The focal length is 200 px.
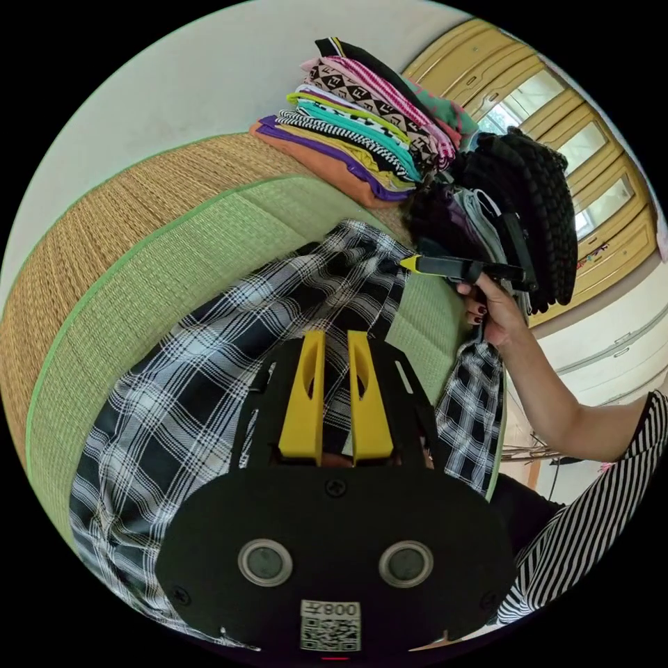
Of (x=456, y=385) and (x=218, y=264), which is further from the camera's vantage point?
(x=456, y=385)

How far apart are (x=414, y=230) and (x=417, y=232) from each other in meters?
0.011

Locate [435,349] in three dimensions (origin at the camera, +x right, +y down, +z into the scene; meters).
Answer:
(0.173, 0.017, 0.316)

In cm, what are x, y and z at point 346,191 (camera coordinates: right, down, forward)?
(2.1, -30.9, 34.0)

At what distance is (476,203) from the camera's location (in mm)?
265

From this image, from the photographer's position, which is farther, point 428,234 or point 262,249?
point 428,234

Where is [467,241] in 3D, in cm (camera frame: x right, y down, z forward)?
(28.0, -21.1, 33.2)

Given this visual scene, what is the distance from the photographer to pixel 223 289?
0.194m

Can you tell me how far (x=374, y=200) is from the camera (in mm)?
340

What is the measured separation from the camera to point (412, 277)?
13.82 inches

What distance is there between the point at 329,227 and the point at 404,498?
1.125 feet

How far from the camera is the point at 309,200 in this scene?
11.69 inches

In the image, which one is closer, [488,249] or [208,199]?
[208,199]

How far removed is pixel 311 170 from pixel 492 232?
1.351 feet

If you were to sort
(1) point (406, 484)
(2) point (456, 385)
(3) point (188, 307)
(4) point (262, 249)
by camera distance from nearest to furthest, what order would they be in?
(1) point (406, 484)
(3) point (188, 307)
(4) point (262, 249)
(2) point (456, 385)

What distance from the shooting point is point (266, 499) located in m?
0.042

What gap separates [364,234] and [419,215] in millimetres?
181

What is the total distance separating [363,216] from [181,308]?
355 millimetres

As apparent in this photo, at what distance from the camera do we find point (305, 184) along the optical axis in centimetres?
31.0

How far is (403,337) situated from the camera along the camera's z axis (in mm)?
289

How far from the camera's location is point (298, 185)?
299 millimetres

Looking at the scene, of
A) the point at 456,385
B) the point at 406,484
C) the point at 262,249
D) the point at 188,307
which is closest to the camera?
the point at 406,484

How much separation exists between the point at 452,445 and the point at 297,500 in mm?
322
